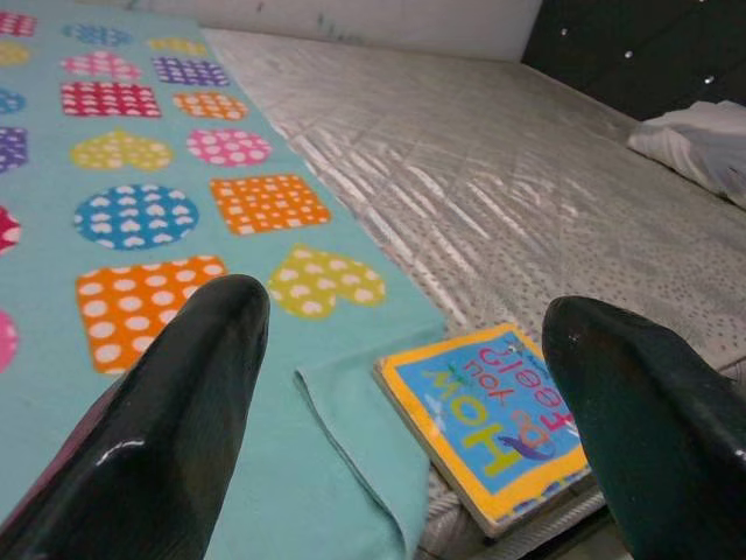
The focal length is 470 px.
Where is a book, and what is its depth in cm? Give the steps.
Pixel: (478, 397)
Edge pixels: (443, 342), (547, 499)
Apparent span = sqrt((547 - 443)^2 + (499 - 342)^2) = 188 px
Real span: about 16.5 cm
Distance = focal length * real span / apparent span = 470 * 16.5 / 188 = 41.2 cm
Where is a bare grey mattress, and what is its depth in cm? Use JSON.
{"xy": [493, 180], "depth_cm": 84.6}
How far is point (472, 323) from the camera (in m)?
0.522
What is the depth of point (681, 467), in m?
0.063
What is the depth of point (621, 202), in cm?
90.4
